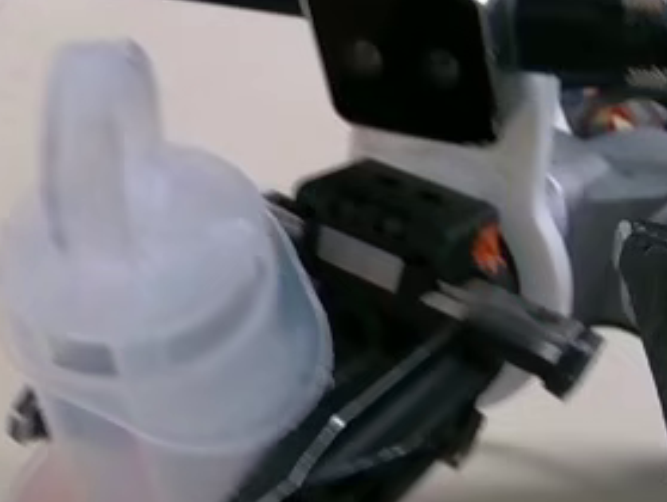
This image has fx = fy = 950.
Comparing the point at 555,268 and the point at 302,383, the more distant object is the point at 555,268.
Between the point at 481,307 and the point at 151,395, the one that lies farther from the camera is the point at 481,307.
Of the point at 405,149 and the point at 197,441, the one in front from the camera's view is the point at 197,441.
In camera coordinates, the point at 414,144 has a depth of 22 cm.
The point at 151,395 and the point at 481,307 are 7 cm apart.
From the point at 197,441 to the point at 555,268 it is 10 cm.
